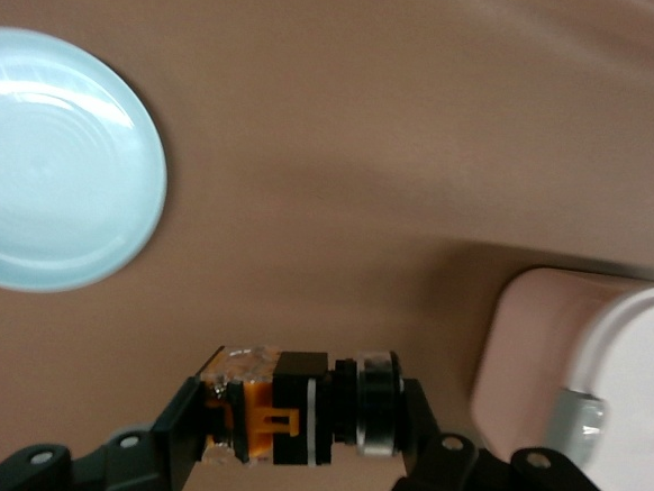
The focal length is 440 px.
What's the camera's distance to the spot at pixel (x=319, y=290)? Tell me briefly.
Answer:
Somewhere near 0.407 meters.
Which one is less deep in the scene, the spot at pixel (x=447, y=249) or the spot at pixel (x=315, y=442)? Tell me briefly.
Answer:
The spot at pixel (x=315, y=442) sits closer.
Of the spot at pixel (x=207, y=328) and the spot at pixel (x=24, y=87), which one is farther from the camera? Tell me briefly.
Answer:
The more distant is the spot at pixel (x=207, y=328).
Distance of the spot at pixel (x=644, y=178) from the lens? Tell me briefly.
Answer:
0.463 meters from the camera.
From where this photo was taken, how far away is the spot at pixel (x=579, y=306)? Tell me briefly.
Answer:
Somewhere near 0.342 meters.
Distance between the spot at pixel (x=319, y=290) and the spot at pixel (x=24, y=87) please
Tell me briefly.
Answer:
It's about 0.279 meters.
